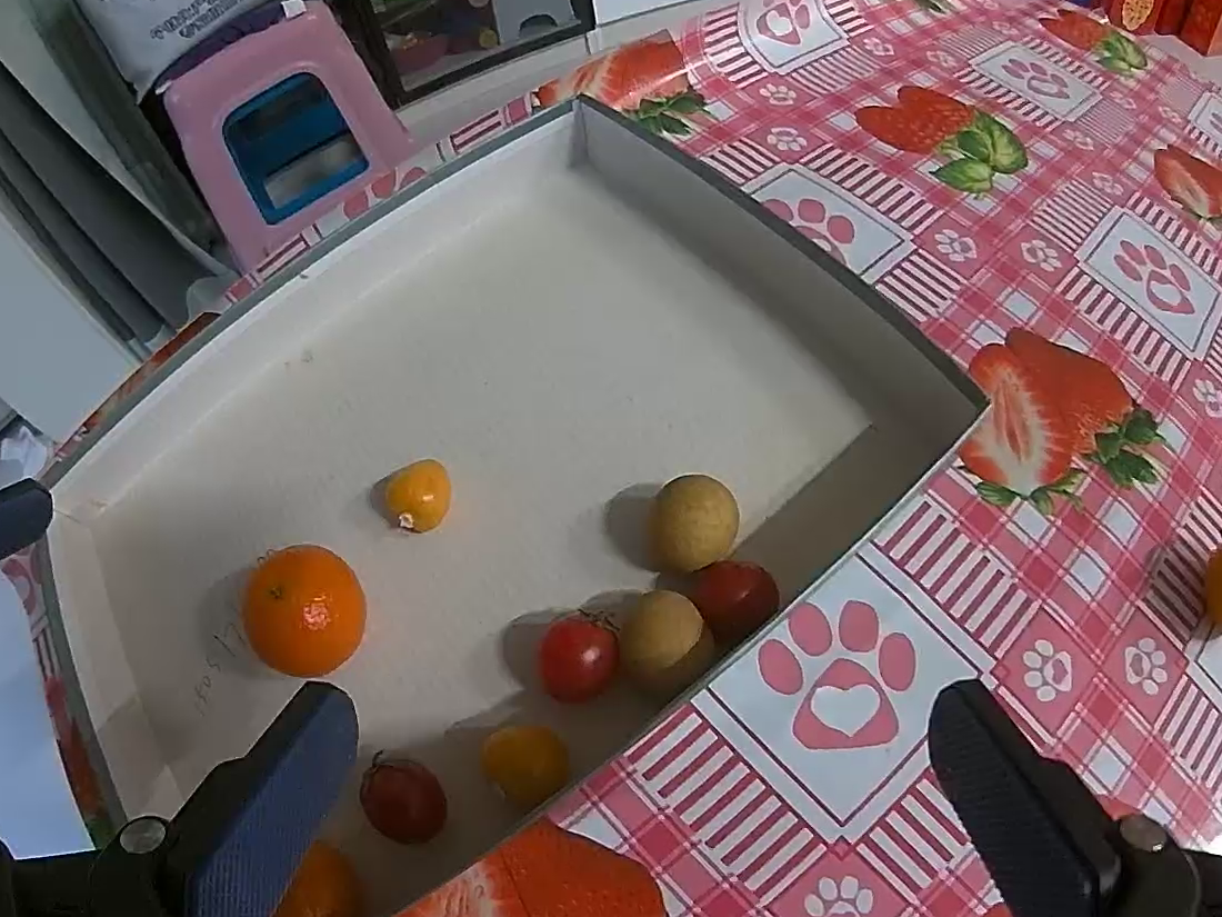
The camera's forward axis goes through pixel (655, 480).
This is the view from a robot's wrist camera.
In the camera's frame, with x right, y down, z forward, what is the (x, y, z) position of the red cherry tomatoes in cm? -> (-1.6, 4.2, 17.4)
